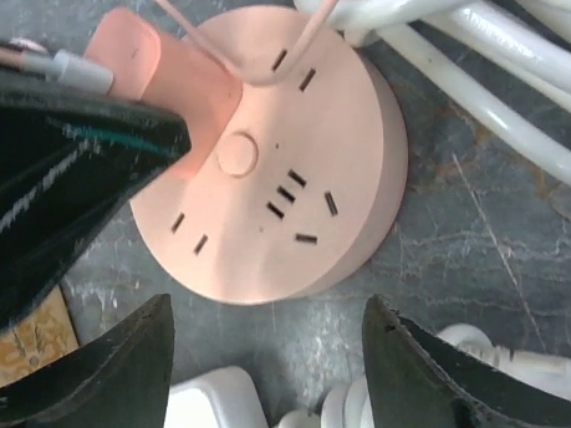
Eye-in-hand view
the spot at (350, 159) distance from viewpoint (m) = 0.165
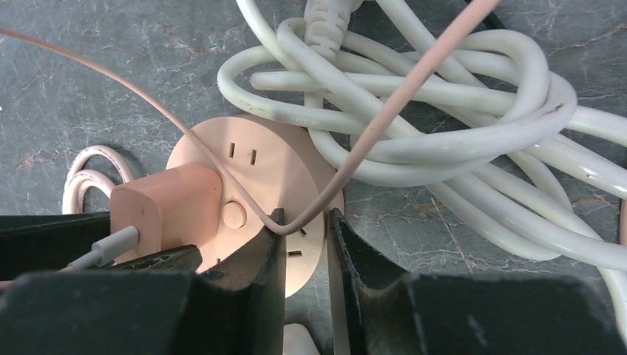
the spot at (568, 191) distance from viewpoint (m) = 0.129
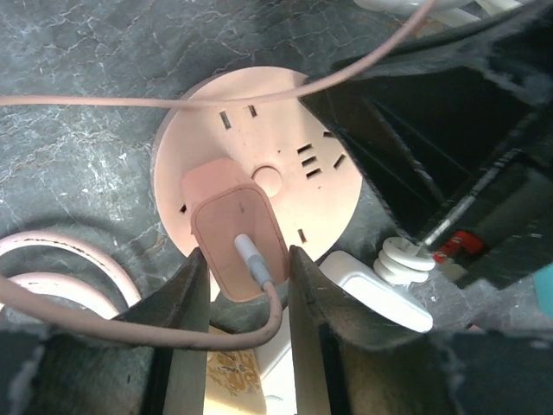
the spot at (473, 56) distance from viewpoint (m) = 0.088
